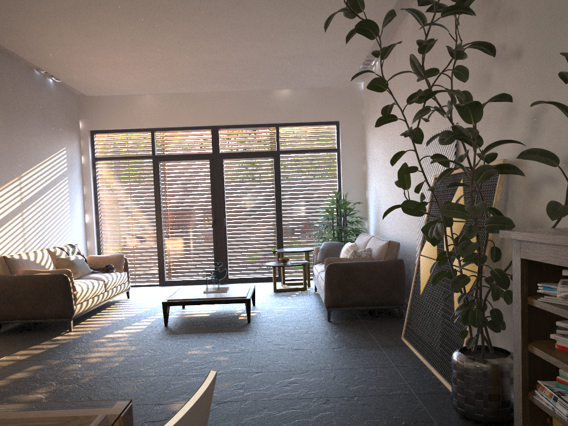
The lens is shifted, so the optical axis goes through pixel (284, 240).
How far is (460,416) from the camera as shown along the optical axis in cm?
304

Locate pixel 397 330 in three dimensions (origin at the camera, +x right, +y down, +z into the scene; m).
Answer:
(1.20, 0.96, 5.21)

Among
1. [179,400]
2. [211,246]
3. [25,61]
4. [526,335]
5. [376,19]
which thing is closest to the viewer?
[526,335]

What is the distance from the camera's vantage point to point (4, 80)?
645cm

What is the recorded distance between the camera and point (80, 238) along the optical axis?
8.71m

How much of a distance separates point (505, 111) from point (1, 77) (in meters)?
6.13

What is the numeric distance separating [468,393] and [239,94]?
7.15 meters

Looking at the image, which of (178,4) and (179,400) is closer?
(179,400)

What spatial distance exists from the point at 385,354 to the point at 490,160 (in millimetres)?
2100

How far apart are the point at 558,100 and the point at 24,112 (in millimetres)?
6764

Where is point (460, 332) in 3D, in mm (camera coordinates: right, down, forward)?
(1150, 602, 3197)

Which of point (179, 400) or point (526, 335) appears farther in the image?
point (179, 400)

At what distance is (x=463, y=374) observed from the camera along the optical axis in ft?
9.69

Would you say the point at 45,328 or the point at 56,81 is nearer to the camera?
the point at 45,328

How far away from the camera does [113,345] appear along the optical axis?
5.04m

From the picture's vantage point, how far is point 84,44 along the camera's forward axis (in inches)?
234

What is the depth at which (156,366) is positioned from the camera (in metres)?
4.28

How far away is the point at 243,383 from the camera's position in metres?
3.77

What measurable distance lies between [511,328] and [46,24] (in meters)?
5.43

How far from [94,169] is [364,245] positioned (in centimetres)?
525

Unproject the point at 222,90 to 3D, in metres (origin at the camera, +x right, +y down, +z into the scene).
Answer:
(-1.06, -2.57, 8.44)

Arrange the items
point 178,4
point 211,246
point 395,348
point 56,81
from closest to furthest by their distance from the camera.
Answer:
point 395,348 < point 178,4 < point 56,81 < point 211,246

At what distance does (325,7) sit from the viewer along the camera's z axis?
5.15m
